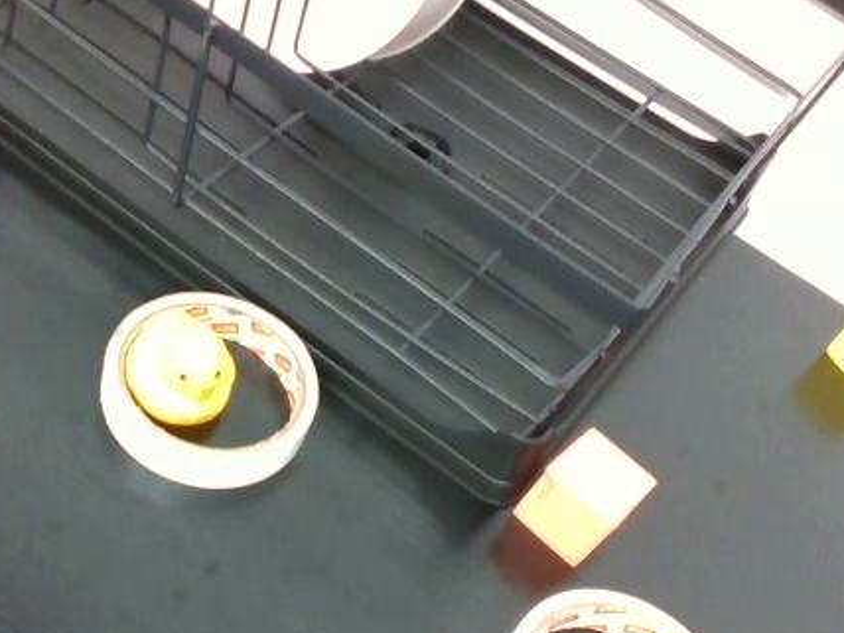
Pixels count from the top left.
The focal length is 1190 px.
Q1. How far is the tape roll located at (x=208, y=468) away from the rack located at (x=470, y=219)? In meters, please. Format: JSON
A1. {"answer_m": 0.142}

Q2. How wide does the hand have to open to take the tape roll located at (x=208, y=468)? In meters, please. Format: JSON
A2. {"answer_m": 0.091}

